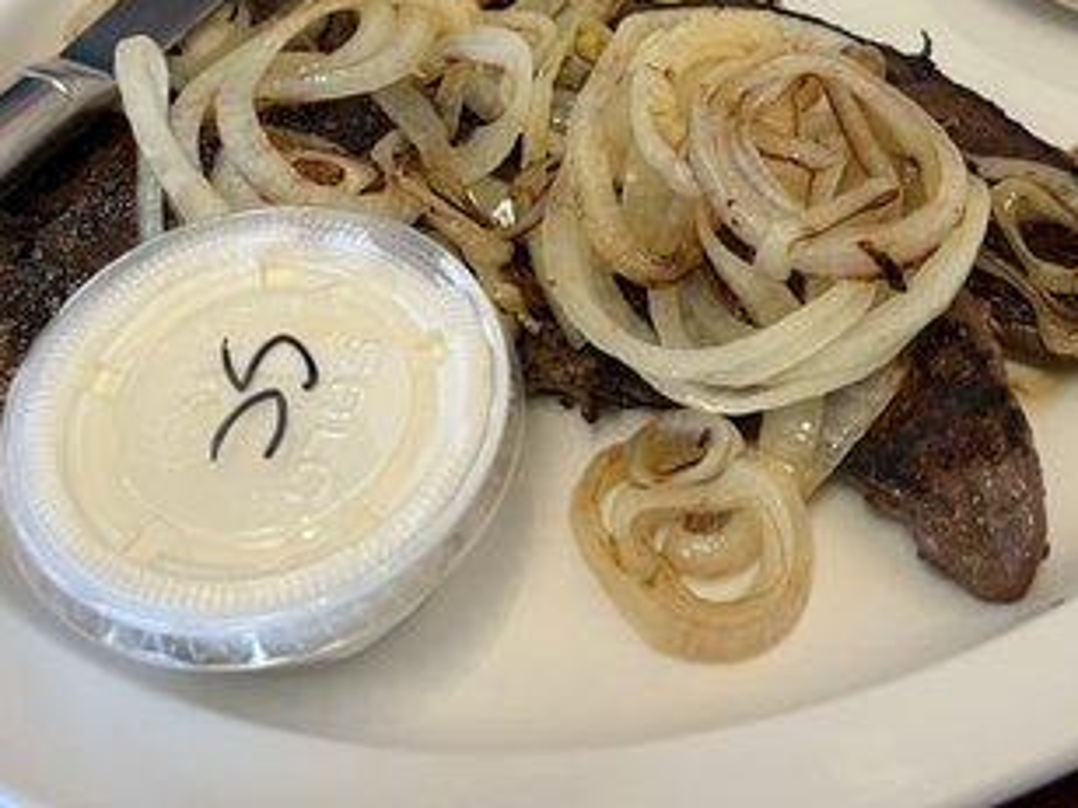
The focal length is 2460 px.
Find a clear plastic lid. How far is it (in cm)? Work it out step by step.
Position in the image: (260, 438)
Edge pixels: (19, 550), (502, 330)
Span in pixels = √((502 - 19)² + (550 - 330)²) = 531 px
Actual span ≈ 7.4 cm
Distance from the camera = focal length × actual span / span in pixels = 2460 × 7.4 / 531 = 34.3 cm
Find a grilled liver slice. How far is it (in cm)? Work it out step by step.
Position in the image: (897, 466)
Edge pixels: (15, 246), (1013, 404)
Span in pixels = √((1013 - 15)² + (404 - 246)²) = 1010 px
Actual span ≈ 15.0 cm
Distance from the camera = focal length × actual span / span in pixels = 2460 × 15.0 / 1010 = 36.5 cm
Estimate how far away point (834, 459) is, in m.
0.361
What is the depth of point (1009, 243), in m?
0.384
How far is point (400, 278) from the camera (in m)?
0.360
